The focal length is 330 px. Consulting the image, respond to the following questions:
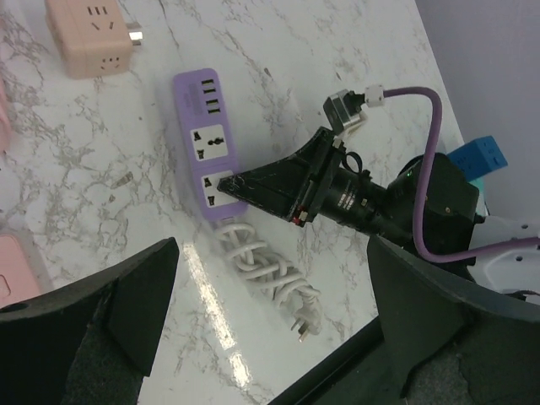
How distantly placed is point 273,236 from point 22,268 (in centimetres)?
25.7

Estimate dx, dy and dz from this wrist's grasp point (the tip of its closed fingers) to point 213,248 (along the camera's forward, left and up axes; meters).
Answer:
(0.230, 0.068, -0.033)

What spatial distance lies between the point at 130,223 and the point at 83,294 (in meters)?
0.274

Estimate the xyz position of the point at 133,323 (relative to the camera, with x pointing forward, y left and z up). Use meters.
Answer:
(0.103, 0.044, -0.038)

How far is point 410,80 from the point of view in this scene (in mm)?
605

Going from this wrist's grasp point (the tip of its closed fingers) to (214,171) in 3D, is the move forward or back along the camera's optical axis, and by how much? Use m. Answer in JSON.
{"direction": "forward", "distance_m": 0.194}

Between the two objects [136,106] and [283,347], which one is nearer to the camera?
[136,106]

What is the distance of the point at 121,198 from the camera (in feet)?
1.108

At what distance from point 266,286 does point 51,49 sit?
1.064ft

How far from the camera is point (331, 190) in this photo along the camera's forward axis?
1.064ft

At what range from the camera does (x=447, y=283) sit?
9.2cm

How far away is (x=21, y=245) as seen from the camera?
29.2cm

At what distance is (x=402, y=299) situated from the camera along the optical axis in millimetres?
109

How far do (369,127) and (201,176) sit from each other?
0.312 meters

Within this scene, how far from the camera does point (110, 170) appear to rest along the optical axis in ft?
1.102

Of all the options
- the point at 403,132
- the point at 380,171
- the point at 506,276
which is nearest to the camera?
the point at 506,276

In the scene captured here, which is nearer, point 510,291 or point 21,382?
point 21,382

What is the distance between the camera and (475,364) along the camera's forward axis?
2.72 inches

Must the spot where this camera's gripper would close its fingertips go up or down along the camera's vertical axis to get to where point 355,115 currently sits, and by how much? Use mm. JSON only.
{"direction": "up", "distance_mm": 111}

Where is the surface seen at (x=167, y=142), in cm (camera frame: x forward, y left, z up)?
(36.9, 12.0, 6.9)

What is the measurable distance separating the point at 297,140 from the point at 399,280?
36.6cm

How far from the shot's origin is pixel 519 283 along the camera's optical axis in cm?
29.3

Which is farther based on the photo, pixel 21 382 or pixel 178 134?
pixel 178 134

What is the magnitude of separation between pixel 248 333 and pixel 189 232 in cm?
13.8

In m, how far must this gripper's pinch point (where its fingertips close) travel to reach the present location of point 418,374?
0.075

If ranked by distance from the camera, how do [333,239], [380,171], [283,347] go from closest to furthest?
[283,347], [333,239], [380,171]

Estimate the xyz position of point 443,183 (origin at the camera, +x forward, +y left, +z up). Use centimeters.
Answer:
(28.1, -14.4, 1.7)
